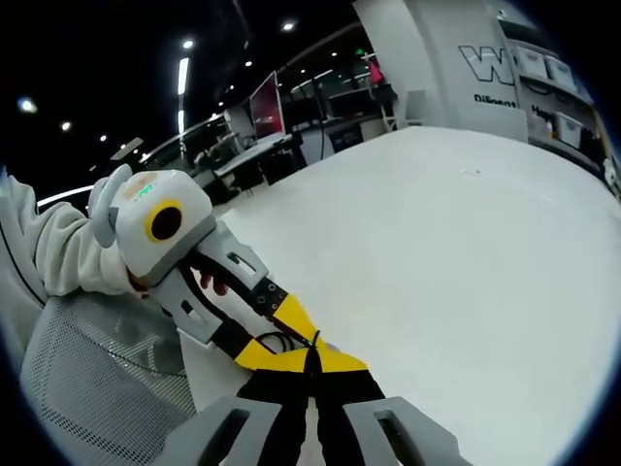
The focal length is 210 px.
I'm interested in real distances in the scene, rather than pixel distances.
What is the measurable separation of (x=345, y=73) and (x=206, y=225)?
3.54 metres

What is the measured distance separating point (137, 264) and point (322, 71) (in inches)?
153.75

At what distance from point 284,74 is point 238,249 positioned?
13.373ft

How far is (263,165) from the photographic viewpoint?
286.7 cm

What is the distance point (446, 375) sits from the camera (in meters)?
0.10

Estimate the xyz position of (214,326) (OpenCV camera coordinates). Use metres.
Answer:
(-0.066, 0.054, 0.120)

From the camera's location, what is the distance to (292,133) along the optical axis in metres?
0.61

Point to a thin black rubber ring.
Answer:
(313, 342)

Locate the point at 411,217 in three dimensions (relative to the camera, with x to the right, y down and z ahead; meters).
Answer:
(0.138, -0.040, 0.263)

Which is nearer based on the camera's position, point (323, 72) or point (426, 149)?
point (426, 149)

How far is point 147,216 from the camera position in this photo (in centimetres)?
8.8

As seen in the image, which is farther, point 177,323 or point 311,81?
point 311,81

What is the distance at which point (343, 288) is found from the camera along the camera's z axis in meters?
0.21

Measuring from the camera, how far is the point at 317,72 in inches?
103.29

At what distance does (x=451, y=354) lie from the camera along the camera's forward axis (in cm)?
11.5

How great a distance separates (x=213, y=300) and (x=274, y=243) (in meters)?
0.13

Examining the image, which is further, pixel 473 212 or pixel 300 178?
pixel 300 178

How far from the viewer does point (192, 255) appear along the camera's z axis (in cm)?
14.2
